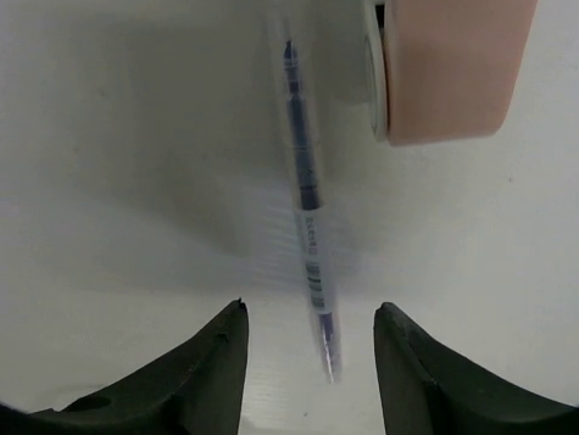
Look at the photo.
Which of the pen at <309, 206> and point <357, 61> is at the front, depth-wise? point <357, 61>
Quick one: how much further out is point <34, 138> than point <406, 1>? 5.8 centimeters
What's the depth of point <257, 7> in this frame? 10.7 centimeters
Quick one: depth of point <248, 211>? 14.6 centimeters
